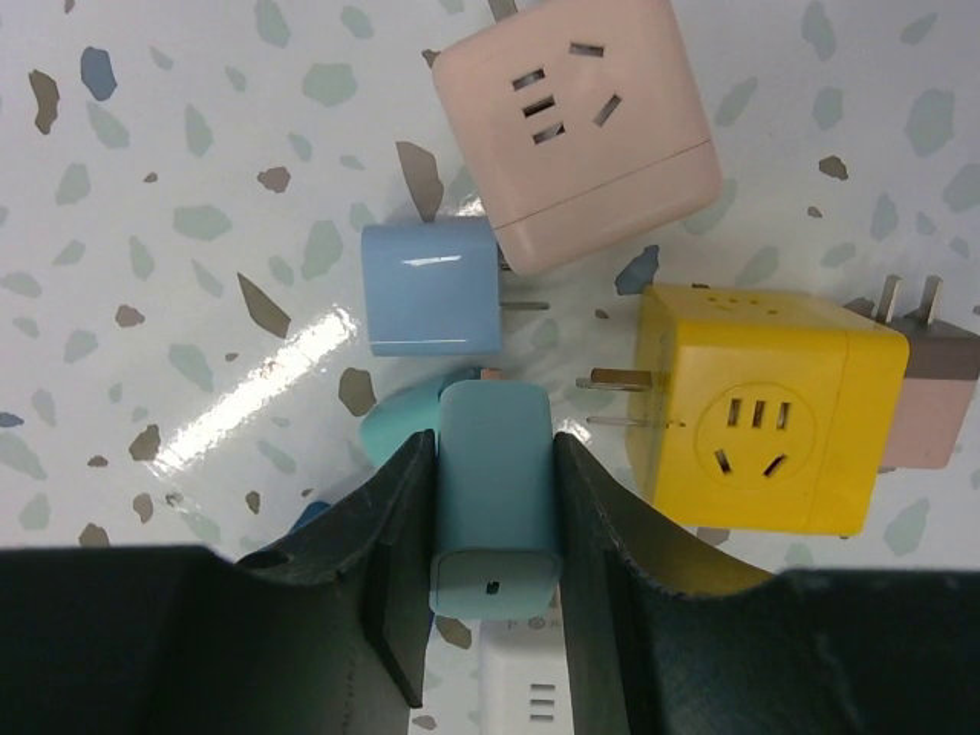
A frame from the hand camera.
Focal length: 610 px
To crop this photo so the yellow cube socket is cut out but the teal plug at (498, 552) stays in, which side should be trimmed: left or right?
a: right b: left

a: right

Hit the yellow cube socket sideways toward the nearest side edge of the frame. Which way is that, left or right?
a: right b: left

a: right

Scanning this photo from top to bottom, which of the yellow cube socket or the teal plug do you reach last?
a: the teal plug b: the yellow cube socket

a: the teal plug

